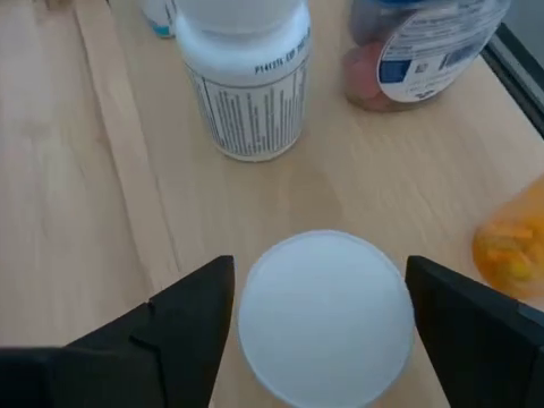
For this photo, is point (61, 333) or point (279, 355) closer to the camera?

Point (279, 355)

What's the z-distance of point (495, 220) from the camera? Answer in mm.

153mm

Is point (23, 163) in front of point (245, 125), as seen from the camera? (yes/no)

No

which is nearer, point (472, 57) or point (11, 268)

Point (472, 57)

